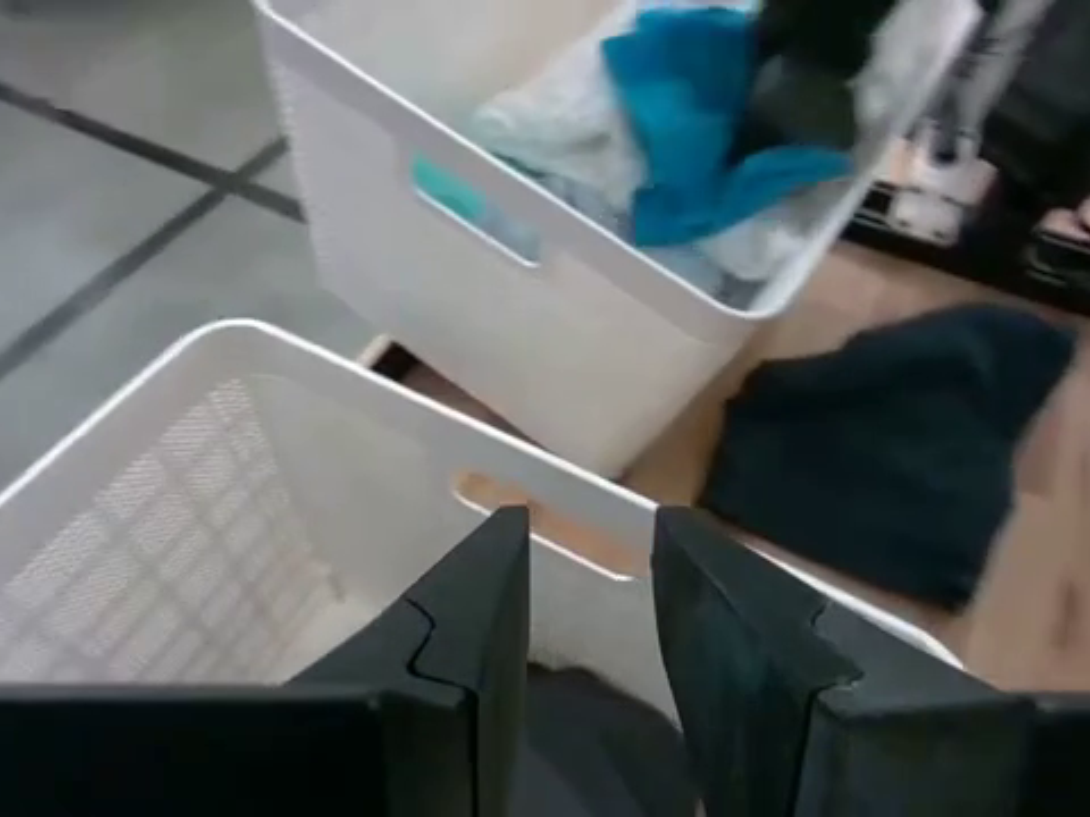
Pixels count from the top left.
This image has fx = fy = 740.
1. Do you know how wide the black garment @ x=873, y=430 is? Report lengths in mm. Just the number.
178
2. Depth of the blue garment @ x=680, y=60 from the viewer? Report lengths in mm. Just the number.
384
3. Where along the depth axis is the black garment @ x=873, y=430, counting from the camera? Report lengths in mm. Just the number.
496
